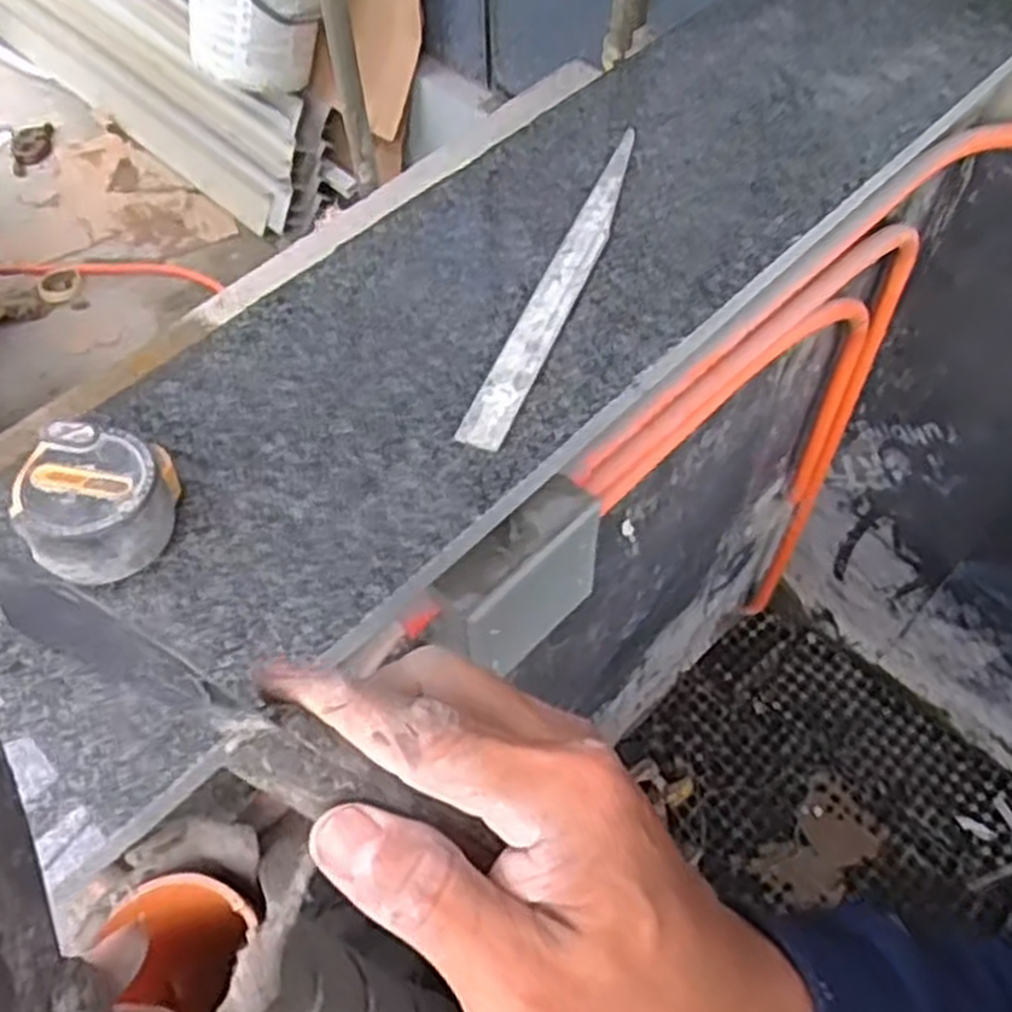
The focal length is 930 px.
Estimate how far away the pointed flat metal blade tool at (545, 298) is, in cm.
56.2
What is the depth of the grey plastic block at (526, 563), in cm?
60.8
